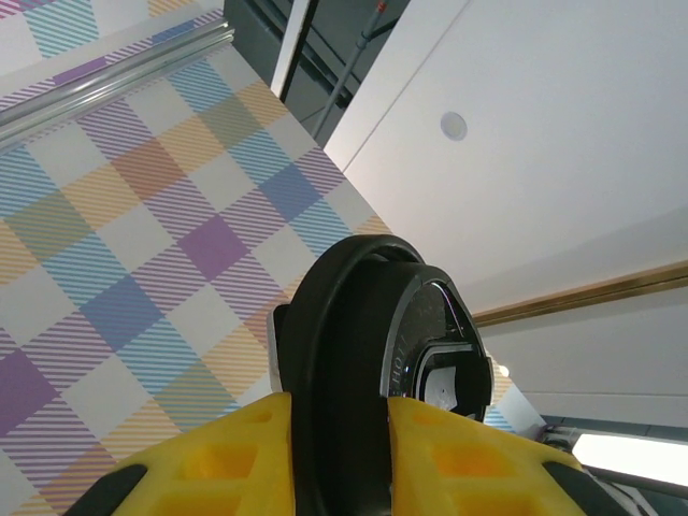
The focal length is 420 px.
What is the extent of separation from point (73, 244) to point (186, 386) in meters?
0.28

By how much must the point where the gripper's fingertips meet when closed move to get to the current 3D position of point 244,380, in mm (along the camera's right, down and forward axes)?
(-153, 161, 594)

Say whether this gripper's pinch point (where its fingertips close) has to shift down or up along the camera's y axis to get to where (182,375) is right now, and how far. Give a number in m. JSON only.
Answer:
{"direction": "down", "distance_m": 0.147}

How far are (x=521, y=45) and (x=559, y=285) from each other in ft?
3.67

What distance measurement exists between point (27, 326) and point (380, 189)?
2221 mm

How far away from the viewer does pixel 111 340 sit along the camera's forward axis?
2.097 feet

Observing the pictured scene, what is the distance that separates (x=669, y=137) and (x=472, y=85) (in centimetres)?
73.9

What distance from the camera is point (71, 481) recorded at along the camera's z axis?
1.895 ft

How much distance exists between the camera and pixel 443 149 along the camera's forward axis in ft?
6.88

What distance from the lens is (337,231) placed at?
2.634ft

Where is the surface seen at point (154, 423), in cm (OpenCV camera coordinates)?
(-27.6, 24.6, 62.9)

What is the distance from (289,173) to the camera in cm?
80.3

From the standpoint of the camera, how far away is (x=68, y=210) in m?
0.67

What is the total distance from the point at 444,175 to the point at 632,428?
1.66 meters

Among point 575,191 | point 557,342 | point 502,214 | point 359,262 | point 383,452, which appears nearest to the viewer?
point 383,452

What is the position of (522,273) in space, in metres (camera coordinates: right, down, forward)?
(0.955, 0.073, 2.170)

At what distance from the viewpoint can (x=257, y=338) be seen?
710 mm

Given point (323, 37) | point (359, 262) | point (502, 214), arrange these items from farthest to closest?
point (323, 37) → point (502, 214) → point (359, 262)

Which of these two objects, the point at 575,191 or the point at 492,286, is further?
the point at 492,286

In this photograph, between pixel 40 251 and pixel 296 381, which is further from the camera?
pixel 40 251

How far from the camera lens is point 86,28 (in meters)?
0.63

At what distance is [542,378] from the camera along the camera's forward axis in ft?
8.30

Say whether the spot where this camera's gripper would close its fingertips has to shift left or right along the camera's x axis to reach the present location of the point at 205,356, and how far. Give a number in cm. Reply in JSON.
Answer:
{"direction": "left", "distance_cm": 21.3}

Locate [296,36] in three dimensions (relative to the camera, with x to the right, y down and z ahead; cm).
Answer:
(-23.2, -124.0, 233.0)

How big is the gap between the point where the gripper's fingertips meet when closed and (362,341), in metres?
0.02

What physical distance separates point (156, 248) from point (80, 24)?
0.35 metres

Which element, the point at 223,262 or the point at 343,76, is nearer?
the point at 223,262
